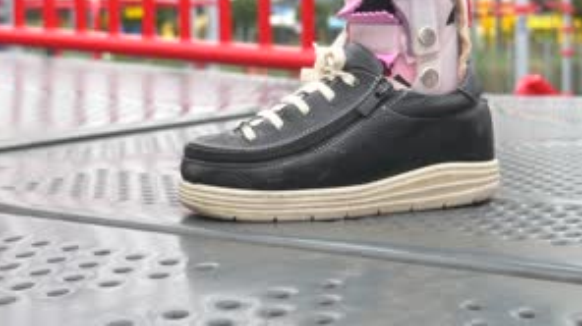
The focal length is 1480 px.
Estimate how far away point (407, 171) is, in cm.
97.2
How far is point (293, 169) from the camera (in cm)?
93.8
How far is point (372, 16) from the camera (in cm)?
97.2
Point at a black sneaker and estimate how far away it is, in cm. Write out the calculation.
Pixel: (345, 150)
Edges: (183, 173), (490, 130)
Apparent size = √((490 - 183)² + (173 - 130)²) = 310 px
Actual size ≈ 20.1 cm
Depth = focal length · actual size / apparent size = 1480 · 20.1 / 310 = 96.0 cm
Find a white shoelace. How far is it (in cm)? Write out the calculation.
Pixel: (311, 85)
Edges: (246, 138), (345, 55)
Apparent size = √((345 - 246)² + (138 - 55)²) = 129 px
Actual size ≈ 8.5 cm
Depth = focal length · actual size / apparent size = 1480 · 8.5 / 129 = 97.5 cm
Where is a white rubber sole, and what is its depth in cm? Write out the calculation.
Pixel: (352, 199)
Edges: (187, 207), (498, 183)
Apparent size = √((498 - 187)² + (207 - 183)²) = 312 px
Actual size ≈ 20.2 cm
Depth = focal length · actual size / apparent size = 1480 · 20.2 / 312 = 95.8 cm
